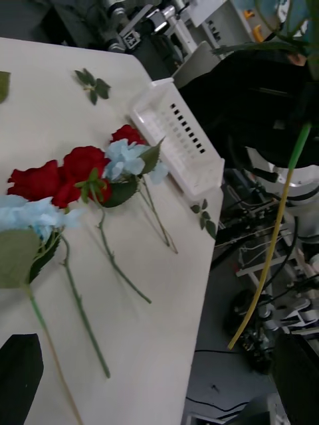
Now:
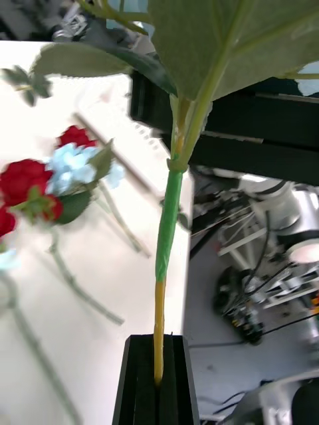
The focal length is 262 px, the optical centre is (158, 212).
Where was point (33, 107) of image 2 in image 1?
[95, 105]
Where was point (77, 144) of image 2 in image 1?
[129, 141]
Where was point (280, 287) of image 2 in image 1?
[296, 317]
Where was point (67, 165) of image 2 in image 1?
[122, 156]
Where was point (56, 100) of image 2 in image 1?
[113, 102]
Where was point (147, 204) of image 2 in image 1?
[180, 207]
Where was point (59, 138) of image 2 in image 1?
[113, 134]
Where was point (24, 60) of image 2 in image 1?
[91, 65]
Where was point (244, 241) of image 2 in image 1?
[263, 265]
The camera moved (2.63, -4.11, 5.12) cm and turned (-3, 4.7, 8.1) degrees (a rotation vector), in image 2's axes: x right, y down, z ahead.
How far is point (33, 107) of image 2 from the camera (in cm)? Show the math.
Match in image 1: (95, 105)
Lens distortion: small
Without the rotation = (95, 105) rotated by (3, -4.7, -8.1) degrees = (54, 98)
Shift in x = 54 - 33 = 21 px
Pixels from centre = 54 - 158 = -104 px
Depth = (focal length * move right - pixels from centre * move ahead) / shift = (262 * 2.63 - (-104) * 5.12) / 21 = (689.06 - (-532.48)) / 21 = 1221.54 / 21 = 58.2 cm
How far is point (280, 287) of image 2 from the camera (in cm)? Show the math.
Match in image 1: (296, 317)
Lens distortion: small
Without the rotation = (296, 317) rotated by (3, -4.7, -8.1) degrees = (279, 280)
Shift in y = 280 - 287 = -7 px, too small to triangulate
Estimated depth ~ 233.2 cm
